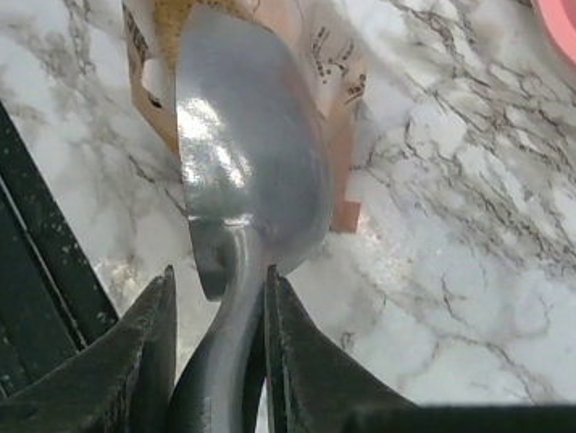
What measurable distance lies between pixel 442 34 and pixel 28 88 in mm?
328

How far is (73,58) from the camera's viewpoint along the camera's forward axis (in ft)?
1.655

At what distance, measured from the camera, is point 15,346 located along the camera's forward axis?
44.7 cm

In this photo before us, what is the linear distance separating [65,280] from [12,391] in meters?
0.086

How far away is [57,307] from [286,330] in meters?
0.390

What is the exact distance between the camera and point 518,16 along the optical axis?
0.457 metres

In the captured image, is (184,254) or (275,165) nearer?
(275,165)

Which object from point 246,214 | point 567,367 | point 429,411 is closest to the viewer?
point 429,411

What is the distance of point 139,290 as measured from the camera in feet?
1.464

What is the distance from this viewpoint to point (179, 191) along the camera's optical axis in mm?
461

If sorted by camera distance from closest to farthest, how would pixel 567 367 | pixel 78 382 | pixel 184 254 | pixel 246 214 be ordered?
1. pixel 78 382
2. pixel 246 214
3. pixel 567 367
4. pixel 184 254

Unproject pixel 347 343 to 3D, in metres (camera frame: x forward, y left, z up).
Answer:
(0.416, -0.038, -0.082)

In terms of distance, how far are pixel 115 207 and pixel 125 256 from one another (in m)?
0.038

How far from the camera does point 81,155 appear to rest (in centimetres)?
48.1

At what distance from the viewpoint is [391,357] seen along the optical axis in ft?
1.345

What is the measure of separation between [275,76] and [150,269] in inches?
11.71

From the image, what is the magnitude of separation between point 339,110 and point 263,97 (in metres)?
0.213

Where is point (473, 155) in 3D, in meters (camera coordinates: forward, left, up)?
(0.436, -0.125, 0.041)

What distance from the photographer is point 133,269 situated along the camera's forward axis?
0.451 meters

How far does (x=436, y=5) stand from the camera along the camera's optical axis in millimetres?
469

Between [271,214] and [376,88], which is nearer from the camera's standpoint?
[271,214]

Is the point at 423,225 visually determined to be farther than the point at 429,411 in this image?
Yes

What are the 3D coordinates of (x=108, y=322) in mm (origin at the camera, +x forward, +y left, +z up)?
(446, 128, -75)
